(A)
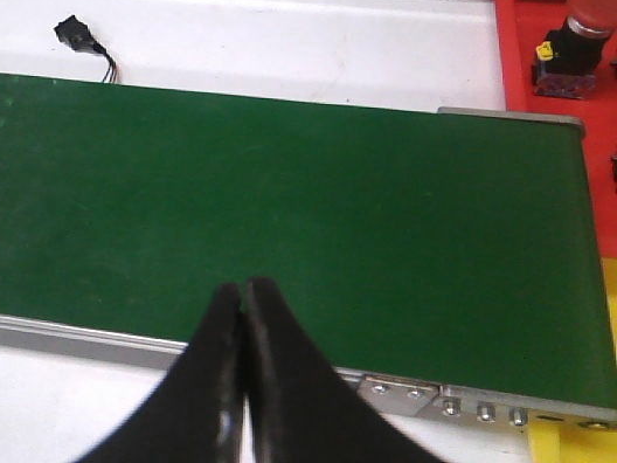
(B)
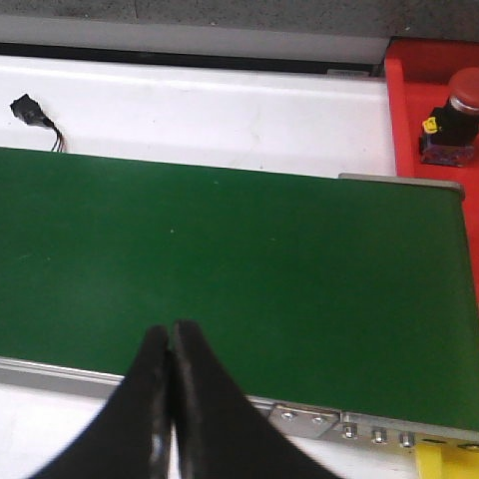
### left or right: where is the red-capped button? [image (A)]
right

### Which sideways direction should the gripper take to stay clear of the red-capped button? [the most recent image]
left

